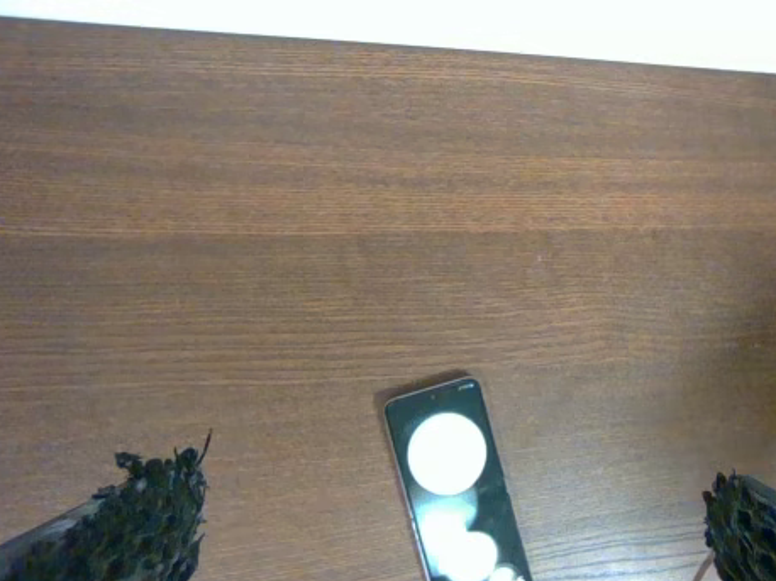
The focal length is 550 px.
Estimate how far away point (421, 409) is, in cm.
38.9
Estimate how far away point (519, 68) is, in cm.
44.5
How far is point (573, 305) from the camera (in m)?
0.43
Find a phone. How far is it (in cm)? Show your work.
Location: (471, 549)
Endpoints: (410, 512), (505, 487)
Span in the image = sqrt((505 - 410)^2 + (512 - 487)^2) = 98 px
Actual span ≈ 7.0 cm
Distance from the camera = focal length * actual span / span in the image = 550 * 7.0 / 98 = 39.3 cm
